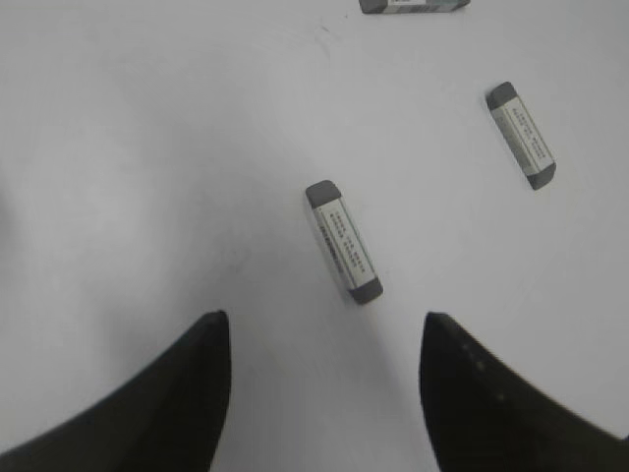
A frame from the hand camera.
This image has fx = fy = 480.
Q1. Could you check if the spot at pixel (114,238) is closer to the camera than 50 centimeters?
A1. yes

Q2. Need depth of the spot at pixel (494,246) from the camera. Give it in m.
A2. 0.280 meters

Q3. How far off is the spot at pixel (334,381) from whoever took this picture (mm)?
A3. 248 millimeters

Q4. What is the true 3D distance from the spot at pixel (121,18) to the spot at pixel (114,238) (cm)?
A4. 10.8 centimeters

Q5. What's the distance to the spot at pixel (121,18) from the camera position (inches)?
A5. 9.4 inches

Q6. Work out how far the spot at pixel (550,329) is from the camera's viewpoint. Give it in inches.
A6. 11.2 inches

